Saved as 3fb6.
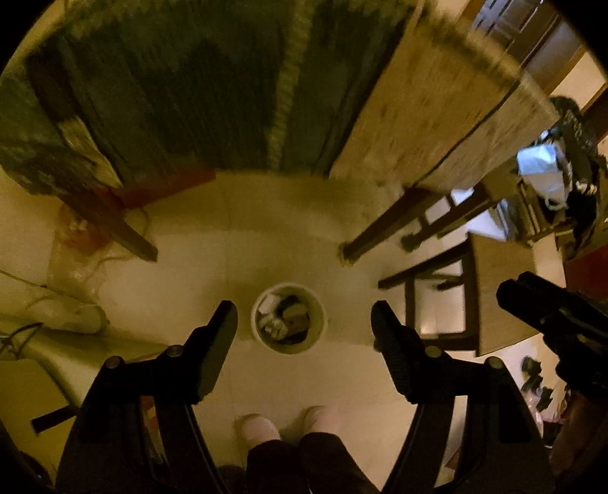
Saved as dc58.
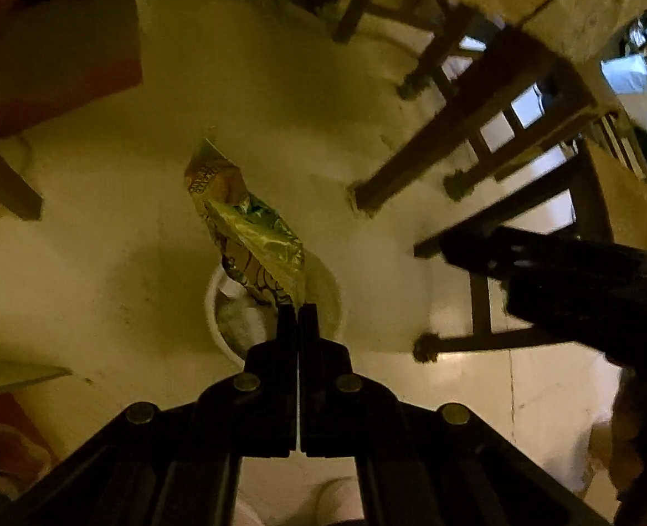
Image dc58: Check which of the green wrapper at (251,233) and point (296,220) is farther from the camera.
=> Point (296,220).
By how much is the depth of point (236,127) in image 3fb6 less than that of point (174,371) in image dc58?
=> 28.7 cm.
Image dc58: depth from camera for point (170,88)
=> 54.8 cm.
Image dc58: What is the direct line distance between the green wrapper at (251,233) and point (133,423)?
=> 7.0 cm.
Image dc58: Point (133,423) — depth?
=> 6.2 cm.
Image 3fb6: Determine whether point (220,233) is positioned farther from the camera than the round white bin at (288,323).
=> Yes.
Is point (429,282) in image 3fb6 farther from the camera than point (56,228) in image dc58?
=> Yes.
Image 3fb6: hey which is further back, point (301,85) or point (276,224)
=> Point (276,224).
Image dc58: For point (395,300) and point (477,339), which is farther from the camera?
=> Point (395,300).
